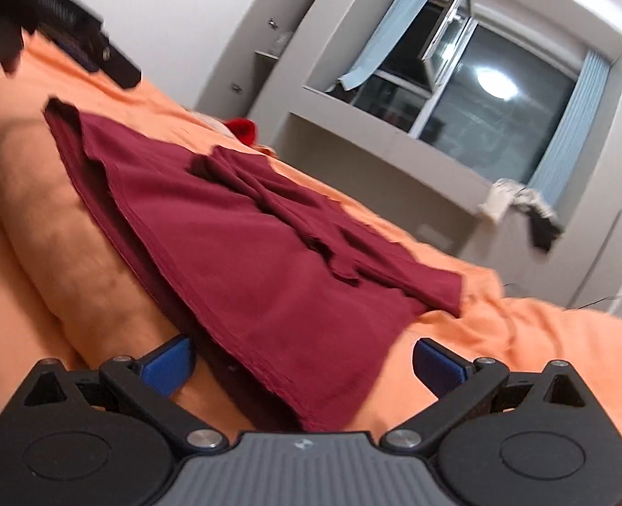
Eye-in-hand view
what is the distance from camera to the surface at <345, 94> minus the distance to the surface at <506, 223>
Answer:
1.7 ft
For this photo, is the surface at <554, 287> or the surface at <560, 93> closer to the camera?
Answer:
the surface at <554, 287>
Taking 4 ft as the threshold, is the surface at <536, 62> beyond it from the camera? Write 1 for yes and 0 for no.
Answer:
1
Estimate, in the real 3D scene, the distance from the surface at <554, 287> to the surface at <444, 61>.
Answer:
6.0 ft
